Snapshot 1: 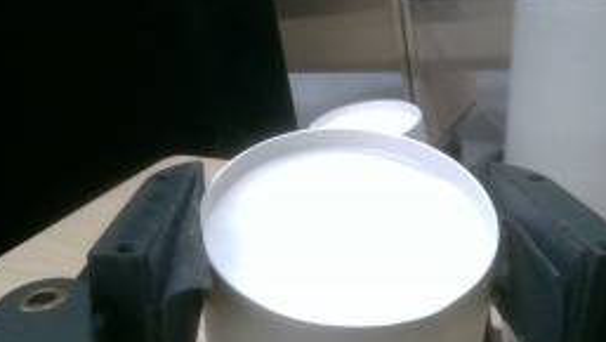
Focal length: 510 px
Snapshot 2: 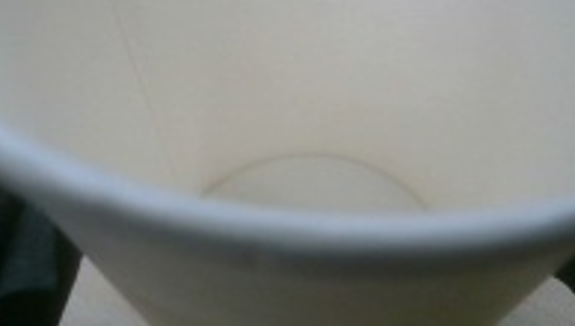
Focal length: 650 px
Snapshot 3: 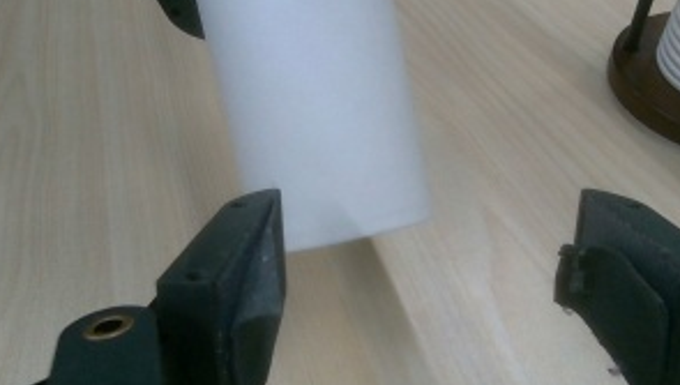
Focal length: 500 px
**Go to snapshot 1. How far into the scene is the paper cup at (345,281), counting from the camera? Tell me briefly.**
Looks like 0.078m.

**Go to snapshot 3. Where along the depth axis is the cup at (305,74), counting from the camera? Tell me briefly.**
Roughly 0.125m from the viewpoint.

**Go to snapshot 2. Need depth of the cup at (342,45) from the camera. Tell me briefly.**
Close to 0.104m.

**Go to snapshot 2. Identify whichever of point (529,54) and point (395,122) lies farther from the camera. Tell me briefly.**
Farther: point (395,122)

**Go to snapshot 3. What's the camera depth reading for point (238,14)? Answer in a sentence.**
Its depth is about 0.128m.

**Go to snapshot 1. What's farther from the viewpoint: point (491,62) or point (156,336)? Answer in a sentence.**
My answer is point (491,62).

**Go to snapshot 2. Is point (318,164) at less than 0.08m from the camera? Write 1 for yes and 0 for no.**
0

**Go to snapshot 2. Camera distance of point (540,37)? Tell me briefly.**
Approximately 0.079m.

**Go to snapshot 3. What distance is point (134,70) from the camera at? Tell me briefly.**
Maybe 0.293m.

